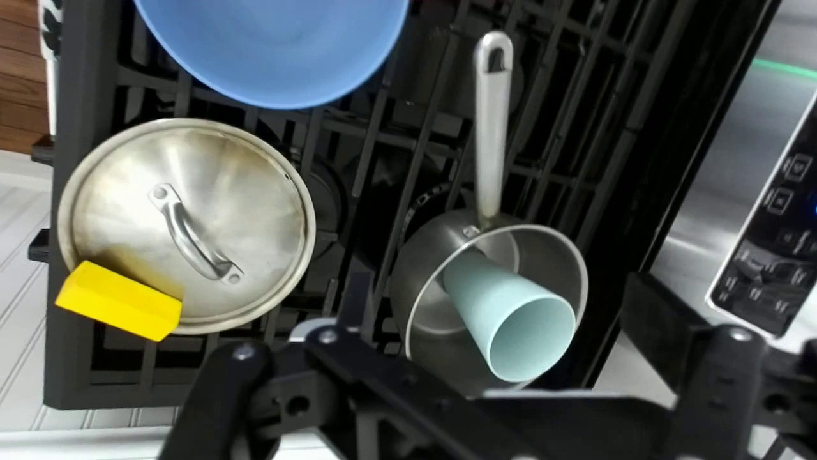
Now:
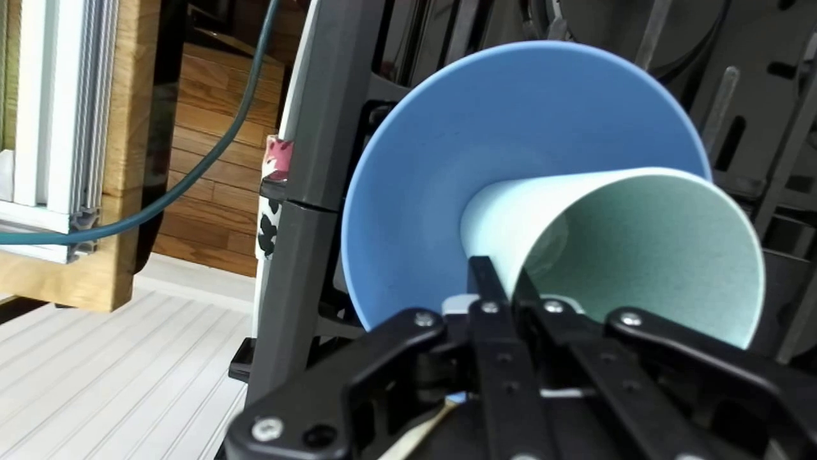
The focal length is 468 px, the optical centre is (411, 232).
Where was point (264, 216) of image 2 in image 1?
[47, 11]
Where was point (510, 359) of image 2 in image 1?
on the gripper
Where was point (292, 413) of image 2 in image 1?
on the gripper
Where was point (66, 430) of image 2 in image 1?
out of view
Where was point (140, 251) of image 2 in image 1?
out of view
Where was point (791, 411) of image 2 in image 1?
on the gripper
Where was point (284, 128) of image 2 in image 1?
out of view
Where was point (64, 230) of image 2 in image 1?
out of view
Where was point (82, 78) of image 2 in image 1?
out of view
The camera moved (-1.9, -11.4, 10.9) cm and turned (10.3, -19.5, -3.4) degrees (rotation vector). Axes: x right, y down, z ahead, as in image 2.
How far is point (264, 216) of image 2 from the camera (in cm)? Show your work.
Same point in image 1: (47, 11)
Lens distortion: small
With the camera's turn undone = (47, 11) rotated by (-10.3, 19.5, 3.4) degrees = (277, 121)
Shift in y = 121 - 216 = -95 px
Pixels from centre = 121 - 232 = -111 px
Depth = (focal length * move down - pixels from centre * move ahead) / shift = (468 * (-11.4) - (-111) * 10.9) / (-95) = (-5335.2 - (-1209.9)) / (-95) = -4125.3 / (-95) = 43.4 cm
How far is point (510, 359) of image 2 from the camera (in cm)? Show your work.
Same point in image 1: it moves with the camera, so can't triangulate
Estimated depth ~ 9.8 cm
